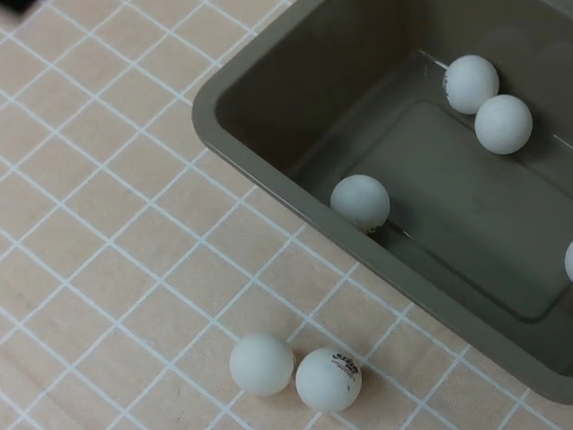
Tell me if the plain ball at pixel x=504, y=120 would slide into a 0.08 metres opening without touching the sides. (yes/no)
Yes.
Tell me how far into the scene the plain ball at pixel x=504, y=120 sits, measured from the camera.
About 0.549 metres.
